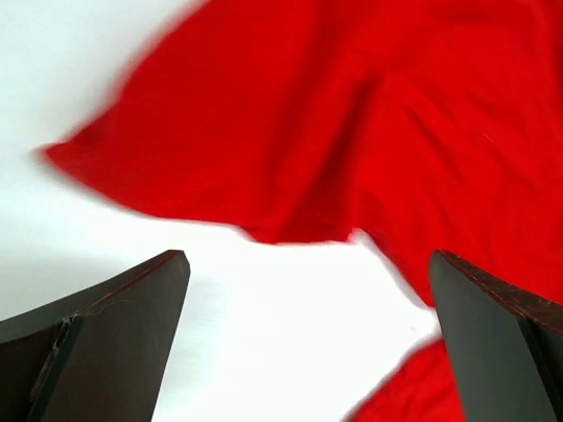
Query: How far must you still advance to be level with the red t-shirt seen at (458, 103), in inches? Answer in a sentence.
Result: Looking down the gripper's axis, the fingertips are behind the red t-shirt seen at (458, 103) by 5.9 in.
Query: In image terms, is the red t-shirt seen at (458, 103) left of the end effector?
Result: No
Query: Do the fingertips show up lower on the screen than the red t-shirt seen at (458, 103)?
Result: Yes.
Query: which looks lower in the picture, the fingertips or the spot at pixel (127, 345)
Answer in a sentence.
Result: In the picture, the spot at pixel (127, 345) appears lower than the fingertips.
